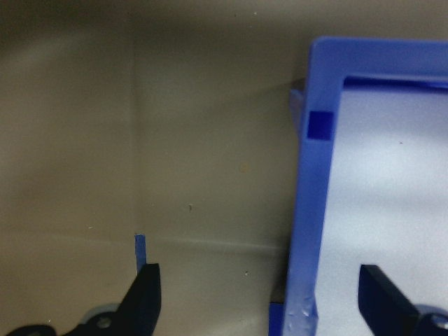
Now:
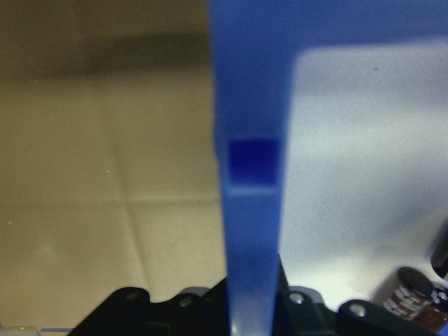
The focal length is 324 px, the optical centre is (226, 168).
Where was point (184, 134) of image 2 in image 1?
out of view
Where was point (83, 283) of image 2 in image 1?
out of view
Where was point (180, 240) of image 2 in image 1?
out of view
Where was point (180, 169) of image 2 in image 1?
out of view
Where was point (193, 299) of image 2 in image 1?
on the gripper
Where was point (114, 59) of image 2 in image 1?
out of view
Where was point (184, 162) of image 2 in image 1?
out of view
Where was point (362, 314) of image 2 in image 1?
on the gripper
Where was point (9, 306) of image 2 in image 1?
out of view
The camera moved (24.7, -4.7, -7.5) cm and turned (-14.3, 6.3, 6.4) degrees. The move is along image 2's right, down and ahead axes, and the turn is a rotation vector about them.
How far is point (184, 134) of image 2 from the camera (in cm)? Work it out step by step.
Match in image 1: out of view, so can't triangulate
Estimated depth: about 32.0 cm
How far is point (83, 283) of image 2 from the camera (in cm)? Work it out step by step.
Match in image 1: out of view, so can't triangulate
Estimated depth: about 42.9 cm
